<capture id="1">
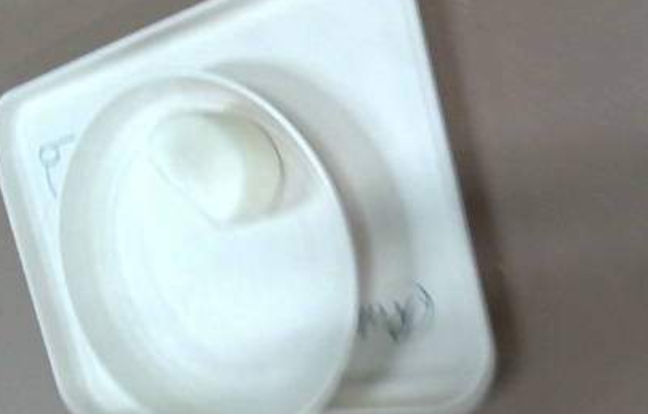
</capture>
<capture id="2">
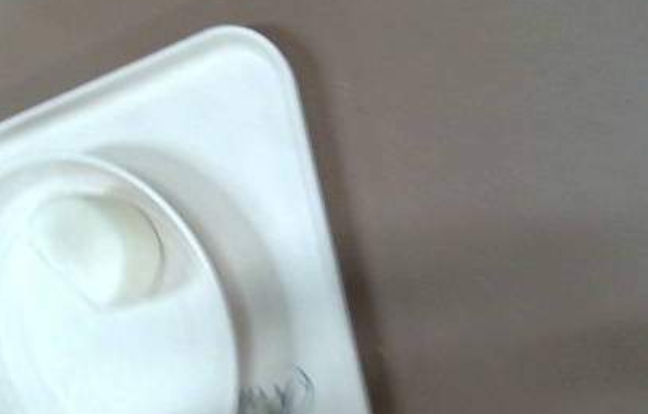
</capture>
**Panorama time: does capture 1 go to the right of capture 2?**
No.

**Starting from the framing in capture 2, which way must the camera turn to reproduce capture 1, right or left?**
Left.

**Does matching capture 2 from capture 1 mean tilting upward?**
Yes.

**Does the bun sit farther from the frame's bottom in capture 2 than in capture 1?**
No.

